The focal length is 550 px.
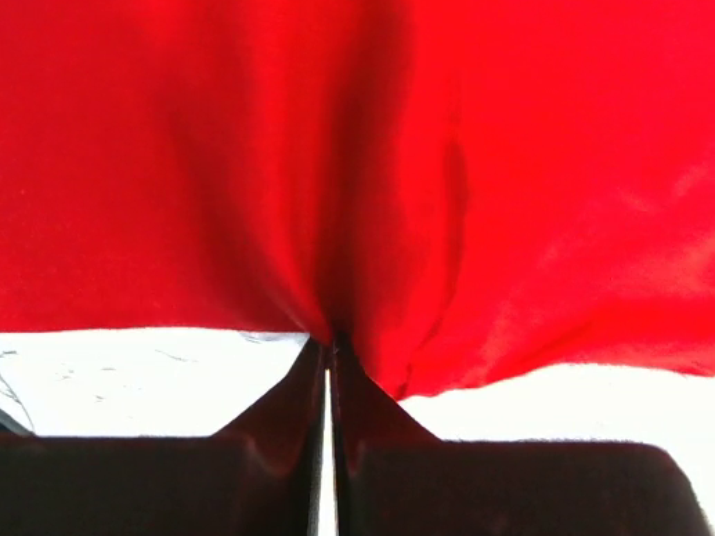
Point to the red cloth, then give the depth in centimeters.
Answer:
[346,142], 11.3 centimeters

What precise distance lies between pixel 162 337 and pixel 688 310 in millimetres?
152

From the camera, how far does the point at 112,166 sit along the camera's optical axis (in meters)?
0.11

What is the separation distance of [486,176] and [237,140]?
5.5cm

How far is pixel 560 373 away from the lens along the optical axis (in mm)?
185

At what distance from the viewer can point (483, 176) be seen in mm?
122

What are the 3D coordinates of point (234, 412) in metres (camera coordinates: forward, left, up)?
(0.174, 0.040, -0.047)

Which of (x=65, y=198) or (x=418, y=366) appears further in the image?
(x=418, y=366)

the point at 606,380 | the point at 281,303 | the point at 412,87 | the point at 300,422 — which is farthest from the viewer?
the point at 606,380

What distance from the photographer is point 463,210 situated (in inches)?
5.01

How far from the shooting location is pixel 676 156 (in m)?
0.12

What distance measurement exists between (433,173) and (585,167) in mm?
34

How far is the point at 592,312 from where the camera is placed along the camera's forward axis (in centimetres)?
15.9

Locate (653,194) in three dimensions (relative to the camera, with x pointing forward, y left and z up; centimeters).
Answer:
(13.0, -6.9, 1.7)

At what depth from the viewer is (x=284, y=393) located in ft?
0.32

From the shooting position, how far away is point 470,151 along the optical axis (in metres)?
0.12

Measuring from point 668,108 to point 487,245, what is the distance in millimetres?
47

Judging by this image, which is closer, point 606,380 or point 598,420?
point 606,380
